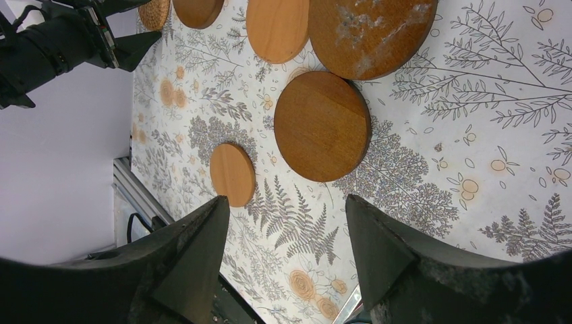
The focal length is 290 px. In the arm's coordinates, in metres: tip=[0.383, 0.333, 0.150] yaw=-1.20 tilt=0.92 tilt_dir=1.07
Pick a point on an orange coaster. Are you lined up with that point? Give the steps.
Orange coaster: pixel (231, 165)
Going straight down, the gripper lands at: (393, 158)
Error right in the image ~ -0.214 m
Error up in the image ~ -0.033 m
Image right, in the arm's axes = (cos(yaw), sin(yaw)) = (cos(-1.20), sin(-1.20)) = (0.362, -0.932)
Image up, in the arm's axes = (-sin(yaw), cos(yaw)) = (0.932, 0.362)
Move = error right * image right + error up * image up = -0.214 * (0.362, -0.932) + (-0.033) * (0.932, 0.362) = (-0.108, 0.188) m
New position = tip + move = (0.383, 0.333) + (-0.108, 0.188) = (0.275, 0.521) m
Length of the move = sqrt((-0.108)**2 + 0.188**2) = 0.217 m
Lined up (within 0.02 m)? 0.217 >= 0.02, so no
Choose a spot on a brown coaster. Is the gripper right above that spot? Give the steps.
Brown coaster: pixel (322, 121)
Going straight down, the gripper lands at: (393, 158)
Error right in the image ~ -0.067 m
Error up in the image ~ 0.030 m
Image right, in the arm's axes = (cos(yaw), sin(yaw)) = (cos(-1.20), sin(-1.20)) = (0.362, -0.932)
Image up, in the arm's axes = (-sin(yaw), cos(yaw)) = (0.932, 0.362)
Move = error right * image right + error up * image up = -0.067 * (0.362, -0.932) + 0.030 * (0.932, 0.362) = (0.004, 0.073) m
New position = tip + move = (0.383, 0.333) + (0.004, 0.073) = (0.387, 0.406) m
Length of the move = sqrt(0.004**2 + 0.073**2) = 0.073 m
Lined up (within 0.02 m)? 0.073 >= 0.02, so no
